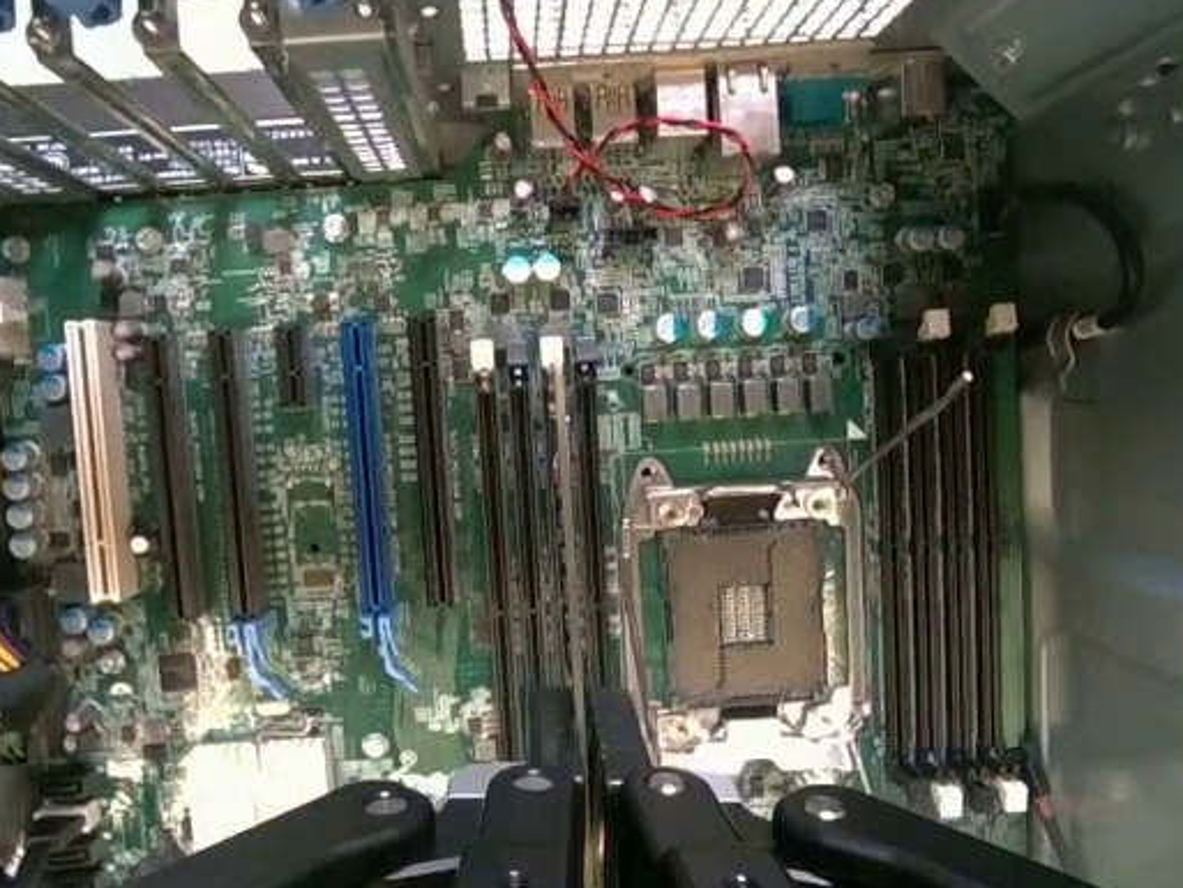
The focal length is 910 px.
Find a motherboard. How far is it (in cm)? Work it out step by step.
Pixel: (374, 462)
Opposite edges: (8, 512), (1017, 456)
Size in the image = sqrt((1017 - 8)^2 + (512 - 456)^2) = 1011 px
True size: about 32.1 cm
Distance = focal length * true size / size in the image = 910 * 32.1 / 1011 = 28.9 cm
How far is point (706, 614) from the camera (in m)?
0.292
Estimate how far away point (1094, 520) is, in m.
0.260
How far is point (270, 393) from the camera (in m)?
0.289
